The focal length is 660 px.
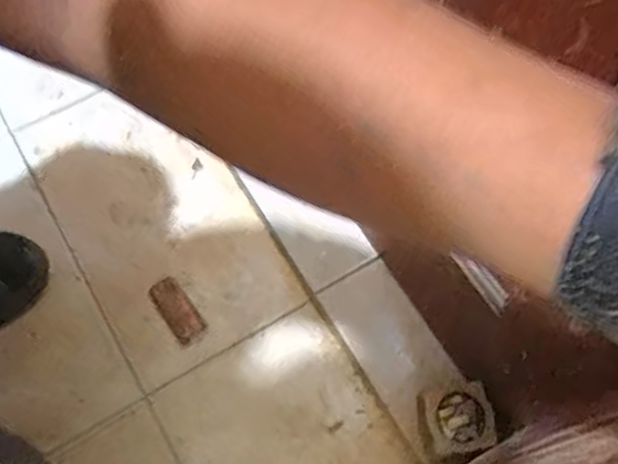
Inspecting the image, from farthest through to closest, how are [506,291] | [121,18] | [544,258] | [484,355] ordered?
1. [484,355]
2. [506,291]
3. [121,18]
4. [544,258]

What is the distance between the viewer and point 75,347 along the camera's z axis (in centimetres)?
75.2

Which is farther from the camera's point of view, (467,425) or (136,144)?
(136,144)

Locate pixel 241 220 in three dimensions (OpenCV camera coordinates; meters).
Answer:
(-0.085, -0.014, 0.832)

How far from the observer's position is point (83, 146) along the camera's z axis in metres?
0.876

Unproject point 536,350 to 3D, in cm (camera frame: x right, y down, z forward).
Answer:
(19.1, 10.0, 56.0)

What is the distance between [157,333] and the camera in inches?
30.34

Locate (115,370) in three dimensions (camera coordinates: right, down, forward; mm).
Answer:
(-218, 156, 746)

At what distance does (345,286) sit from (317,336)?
0.066m

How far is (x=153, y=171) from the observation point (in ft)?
2.788

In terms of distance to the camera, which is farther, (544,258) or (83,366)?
(83,366)

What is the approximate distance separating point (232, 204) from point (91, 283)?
0.648 feet

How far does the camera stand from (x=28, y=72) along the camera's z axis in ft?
3.002

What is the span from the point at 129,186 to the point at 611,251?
75.1cm

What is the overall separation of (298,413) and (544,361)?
0.287 meters

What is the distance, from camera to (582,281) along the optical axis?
0.159 m

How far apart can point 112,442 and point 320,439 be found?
0.225 meters

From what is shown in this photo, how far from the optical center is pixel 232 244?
0.809m

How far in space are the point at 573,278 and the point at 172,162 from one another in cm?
76.0

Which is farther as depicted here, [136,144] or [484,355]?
[136,144]

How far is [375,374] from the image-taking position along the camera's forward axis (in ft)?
2.423

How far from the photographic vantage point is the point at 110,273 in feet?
2.625

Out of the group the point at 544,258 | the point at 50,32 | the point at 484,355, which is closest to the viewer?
the point at 544,258
